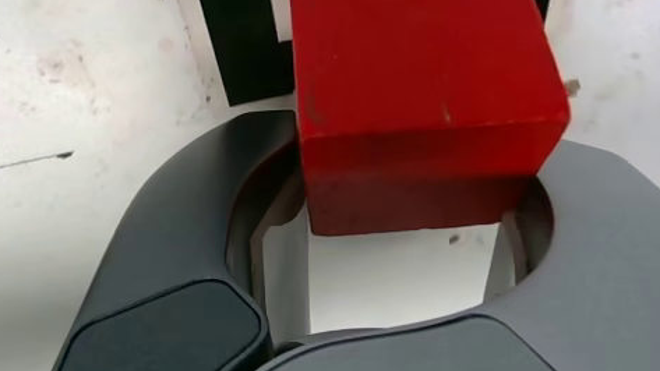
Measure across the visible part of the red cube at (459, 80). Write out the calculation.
Physical size ≈ 3.9 cm
Edge pixels: (298, 93), (556, 73)
Apparent size = √((556 − 298)² + (93 − 73)²) = 259 px
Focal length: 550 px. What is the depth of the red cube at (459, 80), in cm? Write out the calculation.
Depth = focal length × physical size ÷ apparent size = 550 × 3.9 ÷ 259 = 8.3 cm
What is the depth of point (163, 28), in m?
0.15
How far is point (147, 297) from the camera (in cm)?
7.5
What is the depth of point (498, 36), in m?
0.09
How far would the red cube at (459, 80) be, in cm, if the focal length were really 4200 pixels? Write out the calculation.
Depth = focal length × physical size ÷ apparent size = 4200 × 3.9 ÷ 259 = 63.2 cm
